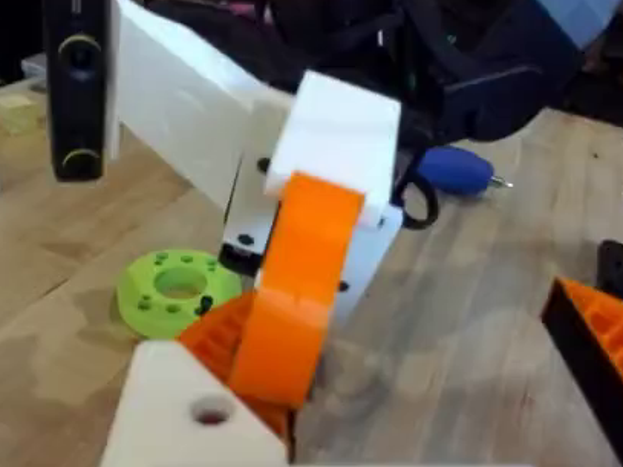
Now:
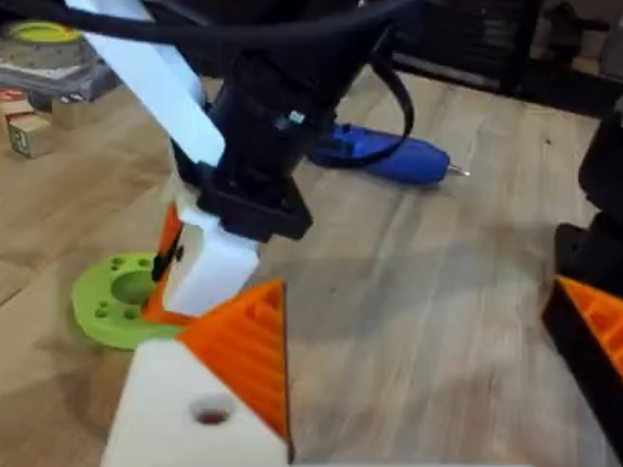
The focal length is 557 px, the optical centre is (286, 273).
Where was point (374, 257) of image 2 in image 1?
[410, 267]
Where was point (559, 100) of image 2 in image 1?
[609, 114]
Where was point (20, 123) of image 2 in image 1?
hidden
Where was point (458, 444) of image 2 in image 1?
[489, 457]
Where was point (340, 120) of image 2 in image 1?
hidden
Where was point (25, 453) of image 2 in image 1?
[64, 437]
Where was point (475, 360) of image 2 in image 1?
[510, 374]
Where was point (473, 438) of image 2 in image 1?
[505, 452]
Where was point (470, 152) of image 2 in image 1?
[514, 164]
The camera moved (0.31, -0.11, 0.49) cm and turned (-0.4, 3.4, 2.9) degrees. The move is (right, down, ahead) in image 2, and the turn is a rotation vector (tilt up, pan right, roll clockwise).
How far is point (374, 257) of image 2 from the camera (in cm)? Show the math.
Same point in image 1: (410, 267)
Lens distortion: small
With the camera's turn undone = (410, 267) rotated by (0.4, -3.4, -2.9) degrees = (375, 258)
Shift in x = 375 - 374 = 1 px, too small to triangulate
Estimated depth ≈ 49.0 cm
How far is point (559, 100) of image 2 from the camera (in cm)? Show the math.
Same point in image 1: (609, 114)
Lens distortion: small
With the camera's turn undone = (609, 114) rotated by (0.4, -3.4, -2.9) degrees = (559, 100)
Shift in x = 559 - 559 = 0 px, too small to triangulate
Estimated depth ≈ 153.7 cm
